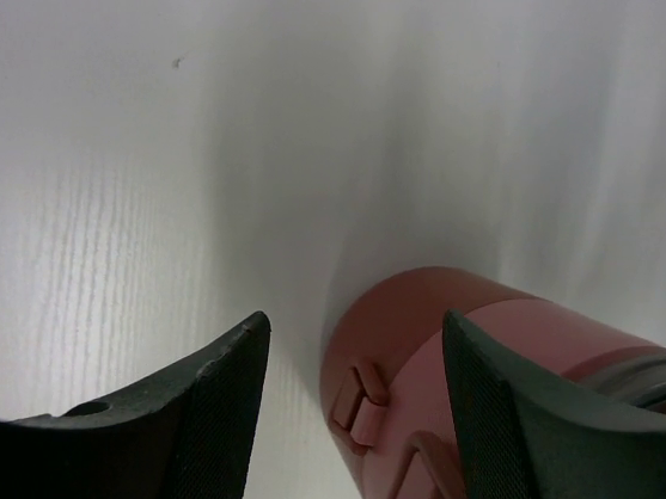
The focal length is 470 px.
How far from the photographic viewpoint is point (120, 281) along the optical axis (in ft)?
0.83

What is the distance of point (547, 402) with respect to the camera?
7.3 cm

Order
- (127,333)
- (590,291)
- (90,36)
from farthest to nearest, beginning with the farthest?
(590,291), (127,333), (90,36)

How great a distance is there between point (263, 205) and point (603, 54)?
25.6 cm

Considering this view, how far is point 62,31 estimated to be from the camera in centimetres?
22.6

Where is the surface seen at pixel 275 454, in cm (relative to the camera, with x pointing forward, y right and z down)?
(29.7, -3.7, 13.1)

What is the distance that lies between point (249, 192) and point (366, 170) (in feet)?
0.23

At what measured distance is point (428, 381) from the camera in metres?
0.20

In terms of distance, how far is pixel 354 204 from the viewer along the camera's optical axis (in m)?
0.28

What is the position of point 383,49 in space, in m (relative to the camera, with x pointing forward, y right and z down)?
(0.271, 0.029, -0.115)

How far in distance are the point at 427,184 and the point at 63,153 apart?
20.0cm

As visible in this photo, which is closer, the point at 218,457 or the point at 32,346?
the point at 218,457

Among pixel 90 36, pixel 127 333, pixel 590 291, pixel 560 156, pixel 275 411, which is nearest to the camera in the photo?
pixel 90 36

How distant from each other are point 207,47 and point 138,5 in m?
0.04

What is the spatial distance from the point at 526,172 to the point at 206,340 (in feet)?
0.77

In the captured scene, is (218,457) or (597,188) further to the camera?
(597,188)

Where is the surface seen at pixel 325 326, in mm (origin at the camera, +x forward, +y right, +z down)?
(290, -4, 48)

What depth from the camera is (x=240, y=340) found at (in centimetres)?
11.5

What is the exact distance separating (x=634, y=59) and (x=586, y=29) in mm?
48

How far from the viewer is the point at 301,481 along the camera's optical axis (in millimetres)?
306

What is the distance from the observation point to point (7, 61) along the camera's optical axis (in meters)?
0.22

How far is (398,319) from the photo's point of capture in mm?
249

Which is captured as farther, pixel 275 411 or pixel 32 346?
pixel 275 411
